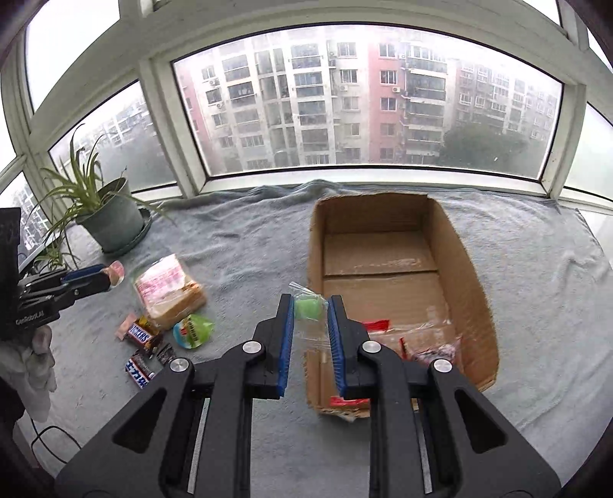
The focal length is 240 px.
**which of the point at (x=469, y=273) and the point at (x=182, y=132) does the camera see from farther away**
point at (x=182, y=132)

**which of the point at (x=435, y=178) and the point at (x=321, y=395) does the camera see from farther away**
point at (x=435, y=178)

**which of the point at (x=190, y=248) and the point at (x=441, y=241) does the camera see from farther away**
point at (x=190, y=248)

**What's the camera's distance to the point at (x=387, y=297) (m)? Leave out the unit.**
0.259

